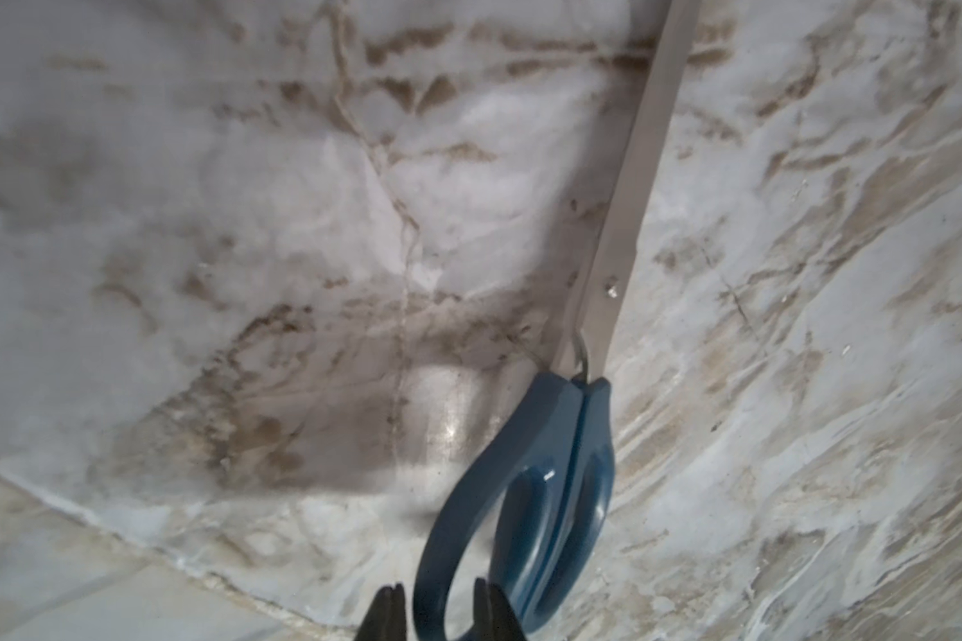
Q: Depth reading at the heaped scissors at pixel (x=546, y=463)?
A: 0.095 metres
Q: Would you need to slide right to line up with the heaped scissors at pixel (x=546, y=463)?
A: yep
